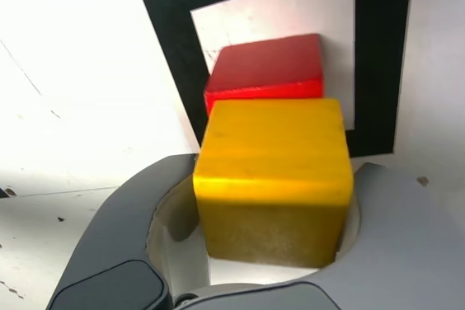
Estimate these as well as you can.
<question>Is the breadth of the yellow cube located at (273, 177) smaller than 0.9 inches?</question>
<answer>nope</answer>
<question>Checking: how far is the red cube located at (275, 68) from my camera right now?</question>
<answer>about 4.4 inches</answer>
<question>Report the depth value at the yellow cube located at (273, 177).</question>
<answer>about 3.2 inches</answer>
